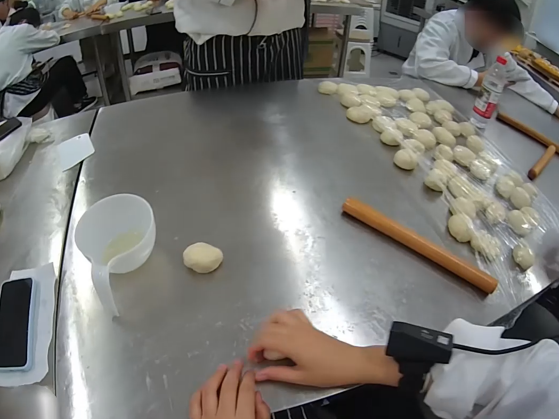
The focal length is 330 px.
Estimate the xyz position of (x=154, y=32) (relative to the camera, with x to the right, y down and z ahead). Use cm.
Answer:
(-100.4, -145.2, 224.2)

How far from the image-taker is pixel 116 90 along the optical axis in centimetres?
219.9

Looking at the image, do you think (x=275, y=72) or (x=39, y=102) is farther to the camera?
(x=39, y=102)

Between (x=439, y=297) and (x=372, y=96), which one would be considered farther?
(x=372, y=96)

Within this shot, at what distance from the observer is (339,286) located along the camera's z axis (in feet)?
1.464

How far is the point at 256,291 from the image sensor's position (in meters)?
0.437

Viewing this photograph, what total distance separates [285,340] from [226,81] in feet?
2.367

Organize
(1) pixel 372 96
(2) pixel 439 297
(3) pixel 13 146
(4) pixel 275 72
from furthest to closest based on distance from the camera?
(4) pixel 275 72
(1) pixel 372 96
(3) pixel 13 146
(2) pixel 439 297

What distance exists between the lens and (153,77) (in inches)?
76.10

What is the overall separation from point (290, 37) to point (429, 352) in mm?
872

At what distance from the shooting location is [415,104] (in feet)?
2.670

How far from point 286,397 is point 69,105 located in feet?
7.099

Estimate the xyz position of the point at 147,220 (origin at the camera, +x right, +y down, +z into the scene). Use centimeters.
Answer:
(-17.7, 1.5, 41.4)

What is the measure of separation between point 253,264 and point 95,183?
0.359 m

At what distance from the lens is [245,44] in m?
0.773

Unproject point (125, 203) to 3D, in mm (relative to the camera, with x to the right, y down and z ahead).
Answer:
(-213, -9, 416)

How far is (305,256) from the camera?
18.66 inches

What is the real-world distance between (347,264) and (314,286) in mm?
64

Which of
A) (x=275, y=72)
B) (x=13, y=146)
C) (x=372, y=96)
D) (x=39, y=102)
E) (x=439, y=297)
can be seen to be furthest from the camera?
(x=39, y=102)

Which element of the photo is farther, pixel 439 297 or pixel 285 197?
pixel 285 197

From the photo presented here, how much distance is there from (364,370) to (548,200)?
64.9 cm

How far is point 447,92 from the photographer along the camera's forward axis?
1000mm

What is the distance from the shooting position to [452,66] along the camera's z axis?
96.8 cm
